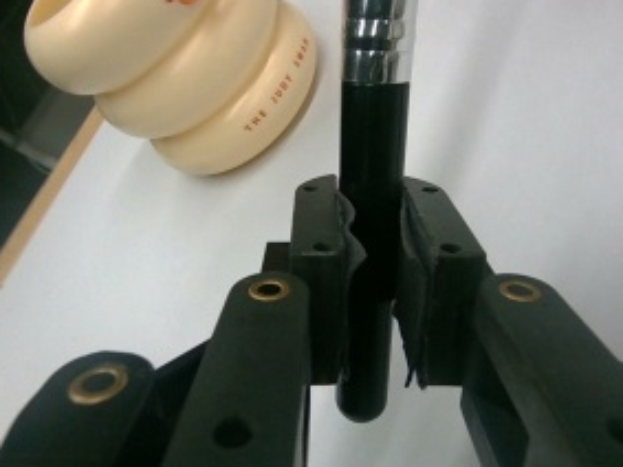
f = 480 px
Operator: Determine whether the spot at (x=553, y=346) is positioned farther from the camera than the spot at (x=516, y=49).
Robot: nope
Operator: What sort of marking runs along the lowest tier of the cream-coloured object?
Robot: It has small reddish-brown capital letters printed along it.
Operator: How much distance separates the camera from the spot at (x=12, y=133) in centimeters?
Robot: 144.9
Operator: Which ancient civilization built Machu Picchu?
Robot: Machu Picchu was built by the Inca.
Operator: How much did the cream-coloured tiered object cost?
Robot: I can't tell its price from the photo.
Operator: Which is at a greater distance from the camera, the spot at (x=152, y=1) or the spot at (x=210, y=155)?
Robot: spot at (x=210, y=155)
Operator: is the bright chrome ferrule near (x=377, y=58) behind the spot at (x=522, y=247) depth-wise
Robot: nope
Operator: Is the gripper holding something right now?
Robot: Yes, its jaws are closed around a slim black rod.
